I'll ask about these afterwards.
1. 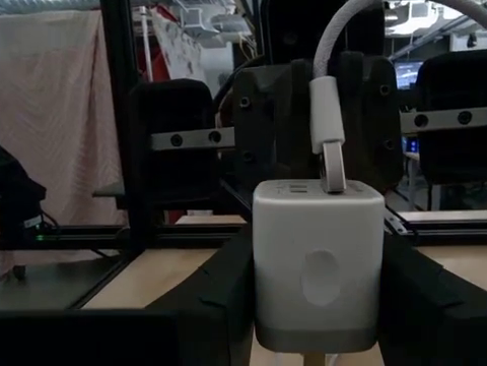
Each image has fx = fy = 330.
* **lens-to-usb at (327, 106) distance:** 8.7 cm
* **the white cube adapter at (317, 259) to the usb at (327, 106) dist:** 4.1 cm
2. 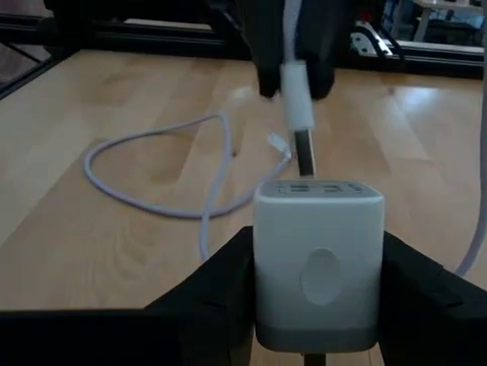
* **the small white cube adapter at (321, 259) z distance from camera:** 7.5 cm
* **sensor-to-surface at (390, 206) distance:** 23.4 cm
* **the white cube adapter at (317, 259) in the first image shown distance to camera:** 7.5 cm
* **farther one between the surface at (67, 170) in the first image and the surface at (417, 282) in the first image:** the surface at (67, 170) in the first image
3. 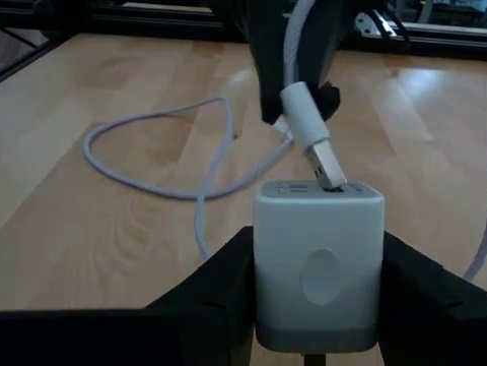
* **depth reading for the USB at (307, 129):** 7.9 cm
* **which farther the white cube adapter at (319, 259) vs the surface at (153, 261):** the surface at (153, 261)
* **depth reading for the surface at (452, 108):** 32.5 cm
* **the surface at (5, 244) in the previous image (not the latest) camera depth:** 21.0 cm
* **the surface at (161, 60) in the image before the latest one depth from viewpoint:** 47.5 cm
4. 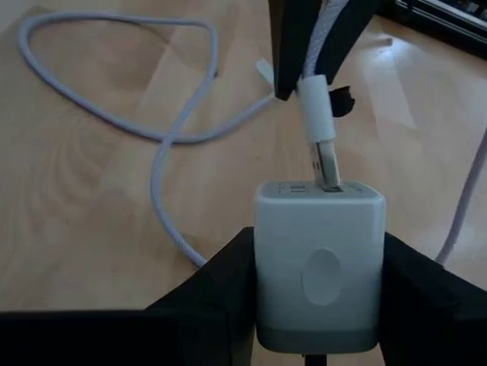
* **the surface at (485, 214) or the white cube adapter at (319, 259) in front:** the white cube adapter at (319, 259)
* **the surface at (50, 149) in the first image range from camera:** 205.1 cm
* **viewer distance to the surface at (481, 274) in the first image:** 40.3 cm
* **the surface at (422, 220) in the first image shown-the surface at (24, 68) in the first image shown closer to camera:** the surface at (422, 220) in the first image shown
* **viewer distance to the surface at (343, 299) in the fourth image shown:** 7.5 cm
